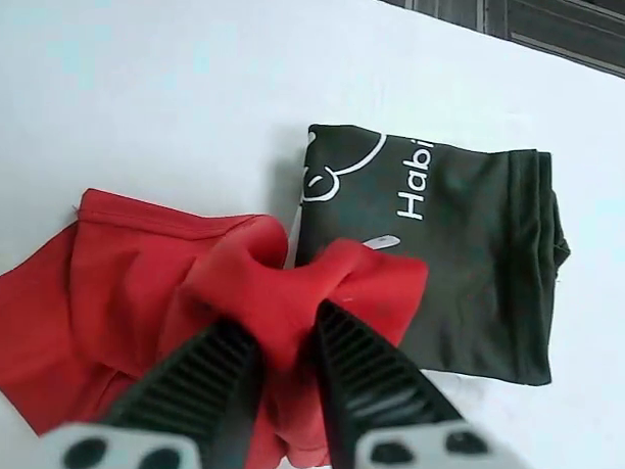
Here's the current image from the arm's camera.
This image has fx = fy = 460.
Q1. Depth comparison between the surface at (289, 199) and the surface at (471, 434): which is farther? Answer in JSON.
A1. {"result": "surface at (289, 199)"}

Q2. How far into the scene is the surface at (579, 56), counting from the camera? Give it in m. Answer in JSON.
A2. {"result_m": 1.386}

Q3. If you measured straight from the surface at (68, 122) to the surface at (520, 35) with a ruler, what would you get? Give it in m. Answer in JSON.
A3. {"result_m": 1.409}

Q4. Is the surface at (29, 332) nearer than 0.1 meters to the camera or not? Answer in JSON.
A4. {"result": false}

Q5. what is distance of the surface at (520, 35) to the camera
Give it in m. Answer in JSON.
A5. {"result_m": 1.364}

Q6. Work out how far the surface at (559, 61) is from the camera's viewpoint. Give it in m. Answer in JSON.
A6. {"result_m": 0.414}

